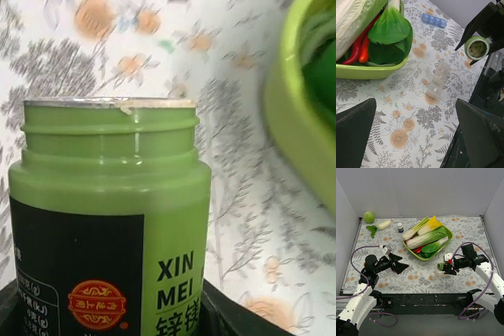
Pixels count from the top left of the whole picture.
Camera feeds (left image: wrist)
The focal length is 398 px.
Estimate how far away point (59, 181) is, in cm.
8.0
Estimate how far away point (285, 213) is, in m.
0.285
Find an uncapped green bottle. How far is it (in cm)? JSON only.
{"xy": [109, 260], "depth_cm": 8.2}
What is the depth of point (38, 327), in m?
0.095
